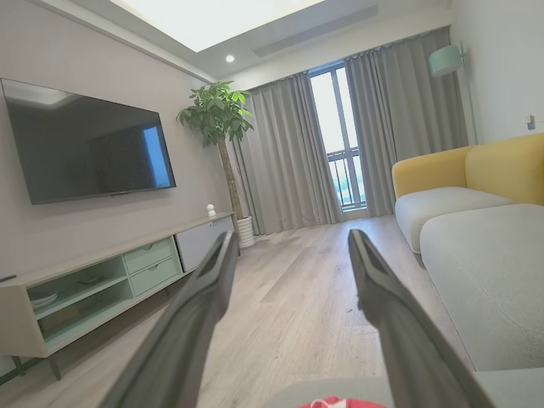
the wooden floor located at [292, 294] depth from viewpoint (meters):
1.73
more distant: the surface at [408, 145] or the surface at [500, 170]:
surface at [408, 145]
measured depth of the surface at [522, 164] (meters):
1.40
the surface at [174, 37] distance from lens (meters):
2.88
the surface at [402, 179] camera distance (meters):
2.63
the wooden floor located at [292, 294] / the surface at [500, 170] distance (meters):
1.57
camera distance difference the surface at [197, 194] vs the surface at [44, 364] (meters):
1.65
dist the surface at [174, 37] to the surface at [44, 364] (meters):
2.92
